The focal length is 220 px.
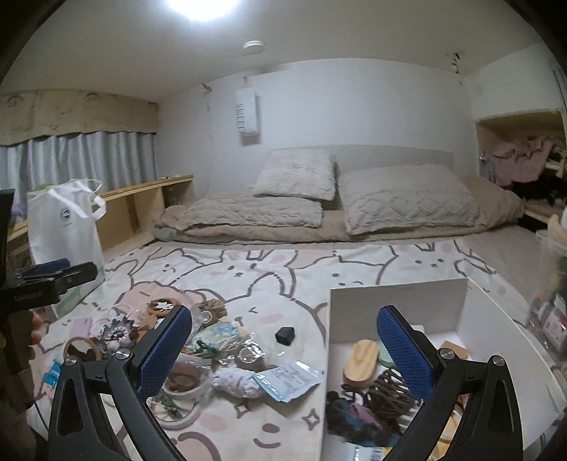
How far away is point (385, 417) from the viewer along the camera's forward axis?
6.70 inches

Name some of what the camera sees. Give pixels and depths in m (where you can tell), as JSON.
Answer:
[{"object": "white knitted roll", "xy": [236, 381], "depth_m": 0.244}, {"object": "clear storage bin", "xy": [553, 280]}]

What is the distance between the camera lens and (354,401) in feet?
0.75

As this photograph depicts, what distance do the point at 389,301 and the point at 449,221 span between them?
0.69 m

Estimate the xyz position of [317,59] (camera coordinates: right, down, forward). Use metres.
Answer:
(0.188, -1.088, 0.935)

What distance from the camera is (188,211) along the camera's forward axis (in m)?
0.95

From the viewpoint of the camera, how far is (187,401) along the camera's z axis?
0.23 m

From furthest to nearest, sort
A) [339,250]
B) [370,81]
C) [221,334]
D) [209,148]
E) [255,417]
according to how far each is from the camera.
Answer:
[209,148], [370,81], [339,250], [221,334], [255,417]

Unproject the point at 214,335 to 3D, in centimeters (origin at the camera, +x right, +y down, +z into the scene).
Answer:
(-13.3, 17.1, 37.0)

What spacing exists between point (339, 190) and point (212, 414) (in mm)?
1020

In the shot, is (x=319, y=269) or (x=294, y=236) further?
(x=294, y=236)

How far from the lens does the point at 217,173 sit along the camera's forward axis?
4.273 feet

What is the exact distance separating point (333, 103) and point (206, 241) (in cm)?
100.6

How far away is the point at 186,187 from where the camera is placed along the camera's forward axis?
1349 millimetres

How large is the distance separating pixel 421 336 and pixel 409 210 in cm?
85.1

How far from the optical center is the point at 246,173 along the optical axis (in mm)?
1273

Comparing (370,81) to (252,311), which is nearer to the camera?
(252,311)

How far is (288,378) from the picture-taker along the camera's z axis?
26.5 cm
